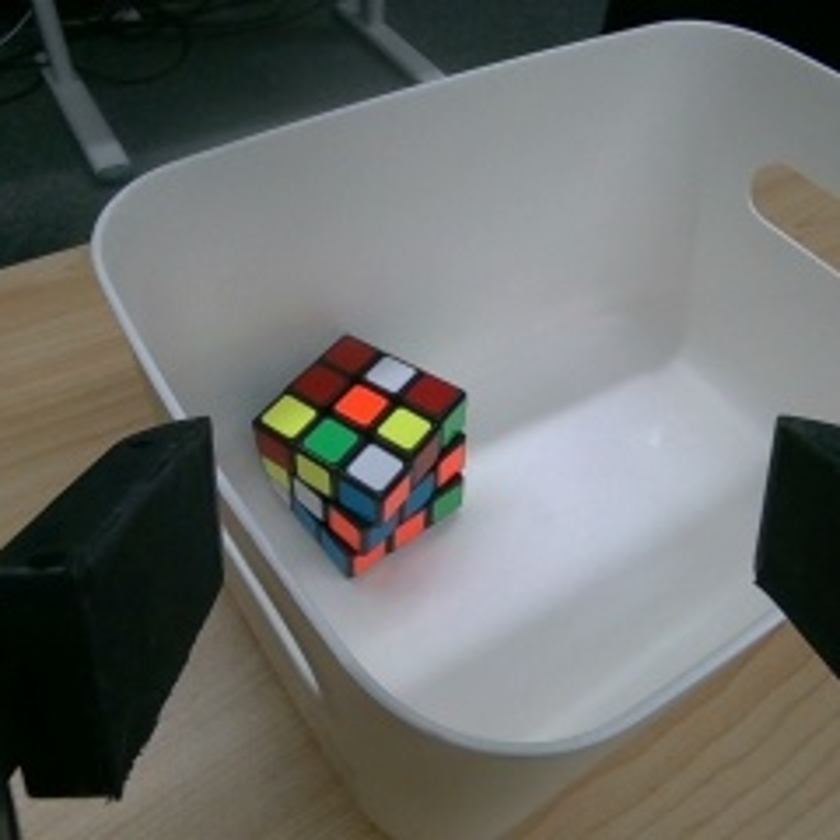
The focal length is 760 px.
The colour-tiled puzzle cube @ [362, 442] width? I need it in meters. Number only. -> 0.076
